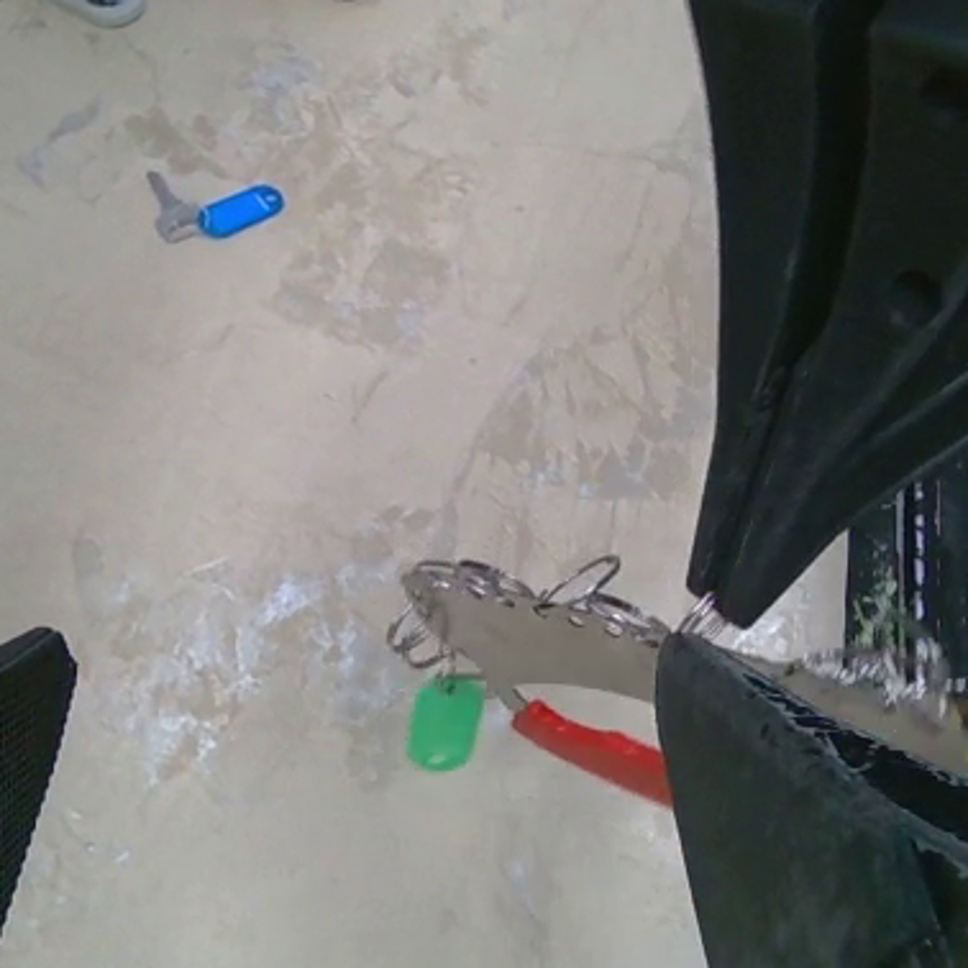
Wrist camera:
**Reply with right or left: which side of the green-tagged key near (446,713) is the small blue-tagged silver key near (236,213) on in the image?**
left

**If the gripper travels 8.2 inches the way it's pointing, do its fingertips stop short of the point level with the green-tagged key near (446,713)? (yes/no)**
no

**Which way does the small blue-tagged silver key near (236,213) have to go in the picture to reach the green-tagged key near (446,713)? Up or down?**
down

